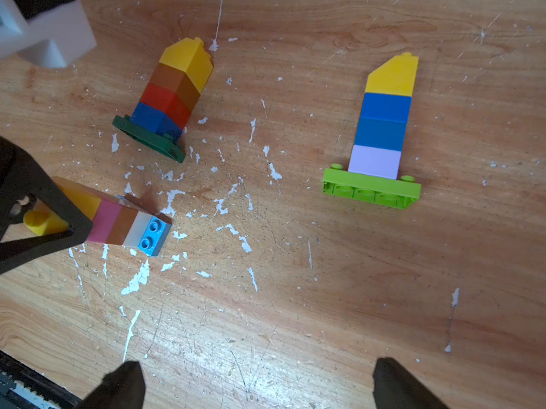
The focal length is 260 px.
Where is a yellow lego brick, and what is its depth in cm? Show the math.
Position in the image: (390, 79)
Edges: (373, 71), (415, 75)
Span in the image = sqrt((415 - 373)^2 + (75 - 71)^2) = 42 px
Real span: about 2.9 cm
Depth = focal length * real span / span in the image = 260 * 2.9 / 42 = 18.0 cm
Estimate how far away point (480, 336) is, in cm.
17.9
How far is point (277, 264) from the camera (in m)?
0.218
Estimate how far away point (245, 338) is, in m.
0.215
